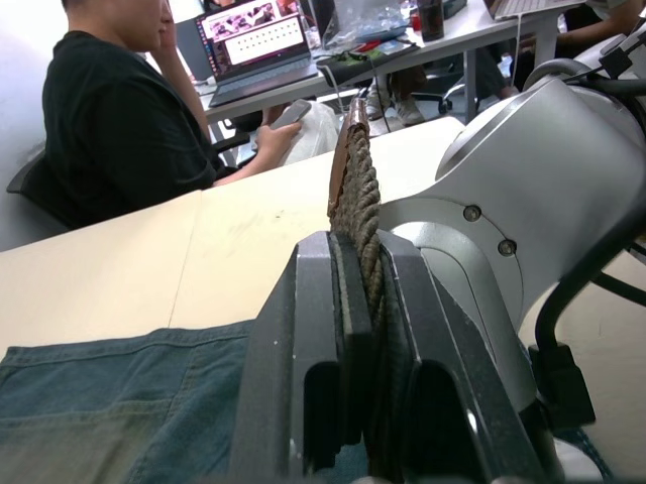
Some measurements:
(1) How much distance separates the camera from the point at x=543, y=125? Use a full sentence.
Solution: The distance from the camera to the point at x=543, y=125 comes out to 134 millimeters.
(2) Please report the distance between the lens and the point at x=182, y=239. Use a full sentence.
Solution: Looking through the camera, the point at x=182, y=239 is about 566 millimeters away.
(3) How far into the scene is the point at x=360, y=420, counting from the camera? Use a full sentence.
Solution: The point at x=360, y=420 has a depth from the camera of 66 millimeters.
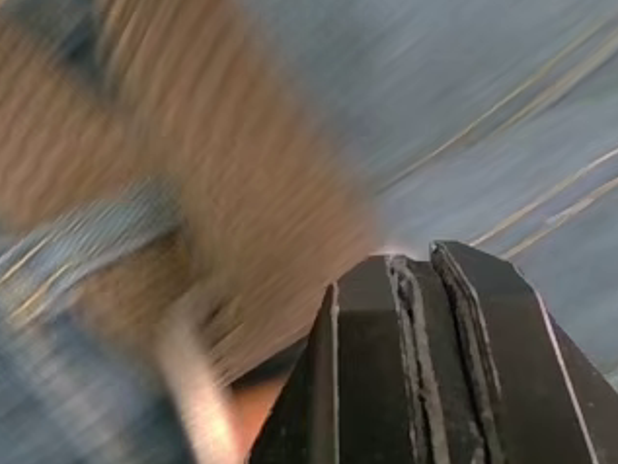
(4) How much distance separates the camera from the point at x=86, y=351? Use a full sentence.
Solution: The distance from the camera to the point at x=86, y=351 comes out to 167 millimeters.
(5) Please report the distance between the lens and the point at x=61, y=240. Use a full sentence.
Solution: Looking through the camera, the point at x=61, y=240 is about 170 millimeters away.
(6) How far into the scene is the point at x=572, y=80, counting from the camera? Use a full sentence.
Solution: The point at x=572, y=80 has a depth from the camera of 188 millimeters.
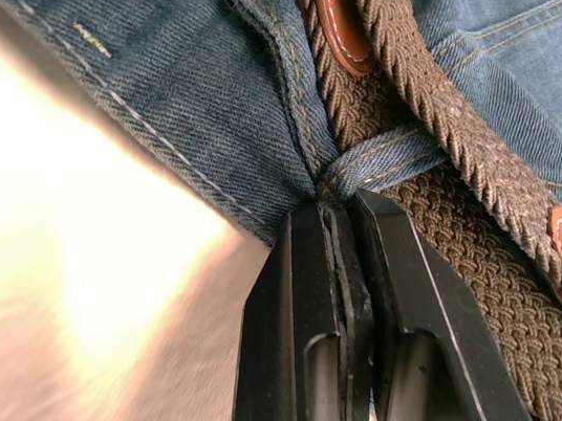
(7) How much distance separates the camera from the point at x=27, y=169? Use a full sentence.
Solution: The distance from the camera to the point at x=27, y=169 comes out to 77 millimeters.
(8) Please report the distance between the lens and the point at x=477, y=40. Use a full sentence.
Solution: Looking through the camera, the point at x=477, y=40 is about 133 millimeters away.
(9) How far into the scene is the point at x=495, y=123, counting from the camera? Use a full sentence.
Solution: The point at x=495, y=123 has a depth from the camera of 124 millimeters.
